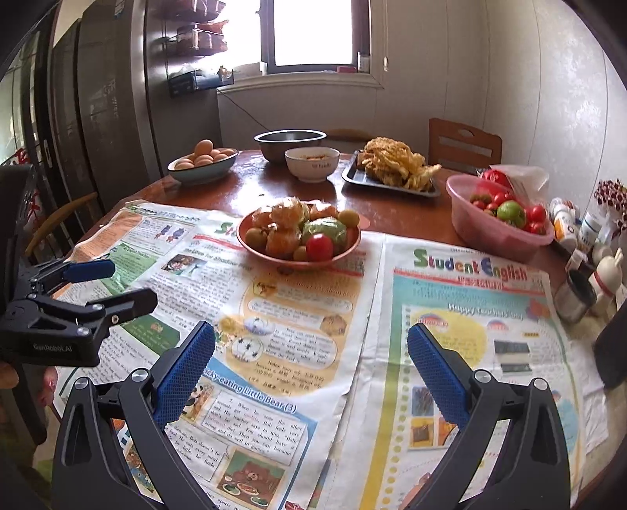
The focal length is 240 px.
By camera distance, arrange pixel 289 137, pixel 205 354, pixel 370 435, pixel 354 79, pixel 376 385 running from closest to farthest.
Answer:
pixel 205 354 → pixel 370 435 → pixel 376 385 → pixel 289 137 → pixel 354 79

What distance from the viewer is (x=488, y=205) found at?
324 mm

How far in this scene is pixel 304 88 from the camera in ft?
3.40

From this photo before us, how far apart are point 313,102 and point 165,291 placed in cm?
122.0

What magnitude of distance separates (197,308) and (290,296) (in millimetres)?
99

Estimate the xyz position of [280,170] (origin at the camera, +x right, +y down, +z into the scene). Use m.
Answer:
(-0.073, -0.215, 0.553)

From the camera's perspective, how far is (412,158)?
43.7 cm

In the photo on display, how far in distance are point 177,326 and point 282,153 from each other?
46.5 centimetres

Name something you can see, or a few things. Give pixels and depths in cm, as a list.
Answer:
- pink bowl [490,233]: 25.5 cm
- green wrapped fruit [326,231]: 26.7 cm
- orange plate [298,265]: 24.3 cm
- wooden chair [464,144]: 91.6 cm

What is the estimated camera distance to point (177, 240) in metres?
0.32

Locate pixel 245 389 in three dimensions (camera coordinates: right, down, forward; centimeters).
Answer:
(-5.1, 10.2, 16.4)

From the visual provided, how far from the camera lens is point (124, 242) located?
0.33 m

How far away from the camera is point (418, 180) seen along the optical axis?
42.7 cm

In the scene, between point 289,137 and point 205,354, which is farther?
point 289,137

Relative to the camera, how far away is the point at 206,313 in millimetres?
221

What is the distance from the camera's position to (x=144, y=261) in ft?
0.94

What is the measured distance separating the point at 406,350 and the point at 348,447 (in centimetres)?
9.9

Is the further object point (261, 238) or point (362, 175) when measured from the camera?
point (362, 175)
